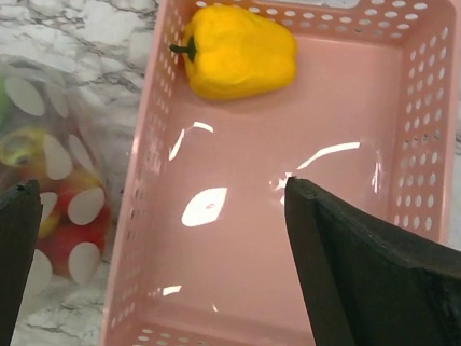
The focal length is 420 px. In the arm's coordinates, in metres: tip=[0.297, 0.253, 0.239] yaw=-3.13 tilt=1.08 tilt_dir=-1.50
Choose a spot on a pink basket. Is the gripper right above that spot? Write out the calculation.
Pink basket: pixel (436, 143)
Spot straight below the gripper: (206, 211)
Error right in the picture ≈ 0.161 m
Error up in the picture ≈ 0.039 m
Picture right, in the arm's axes = (cos(yaw), sin(yaw)) = (cos(-3.13), sin(-3.13)) = (-1.000, -0.012)
Picture up, in the arm's axes = (-sin(yaw), cos(yaw)) = (0.012, -1.000)
Move = error right · picture right + error up · picture up = 0.161 · (-1.000, -0.012) + 0.039 · (0.012, -1.000) = (-0.161, -0.041) m
Target = tip + move = (0.297, 0.253) + (-0.161, -0.041) = (0.136, 0.212) m
Distance to move = √((-0.161)² + (-0.041)²) = 0.166 m
Lined up (within 0.02 m)? 0.166 ≥ 0.02, so no
